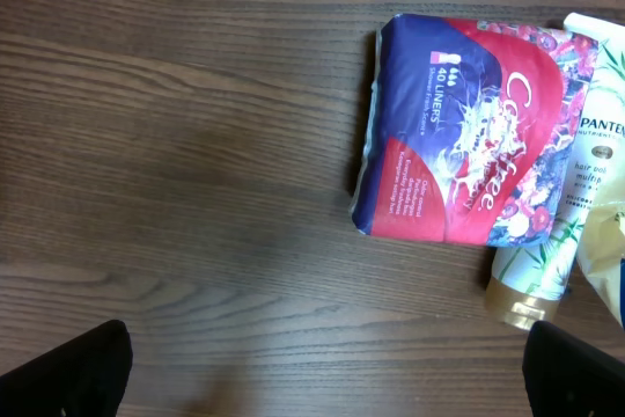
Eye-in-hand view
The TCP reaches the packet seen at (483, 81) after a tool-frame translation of 0.091m to the right, 0.044m up and 0.148m forward.
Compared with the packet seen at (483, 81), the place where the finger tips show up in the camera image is lower.
